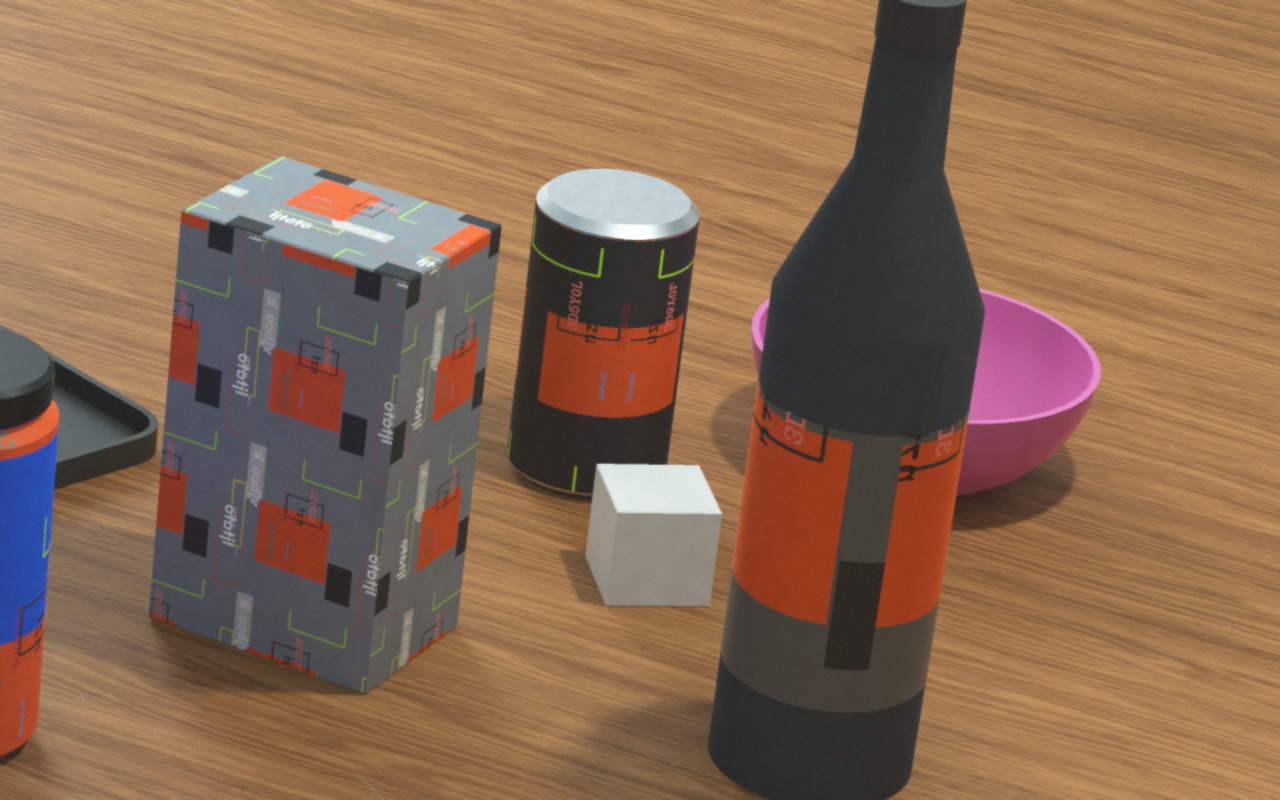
**What's the camera's distance to the bottle at (855, 450) in m? Roughly is fine.**
The camera is 1.6 m from the bottle at (855, 450).

**From where this photo was taken, how far away is pixel (907, 284) in m? Roughly is fine.**
Pixel (907, 284) sits about 1.6 m away.

**how far between the block at (653, 535) and pixel (571, 287)
In m, please. Roughly is fine.**
I'd say 0.1 m.

**Guess how far the block at (653, 535) is from the lens. In m, please. Roughly is fine.**
Roughly 1.8 m from the viewpoint.

**Estimate how far from the lens the can at (601, 327) is. In m, please. Roughly is fine.**
It's 1.9 m away.

**Work out how far the box at (322, 420) is from the can at (601, 327). In m, please. Roughly is fine.**
My estimate is 0.2 m.

**What's the camera's distance to the box at (322, 420) in m? Roughly is fine.**
Its depth is about 1.7 m.

**Could you tell me how far apart pixel (640, 578) and the bottle at (855, 450) really are in m? Roughly is fine.**
Around 0.2 m, point to point.

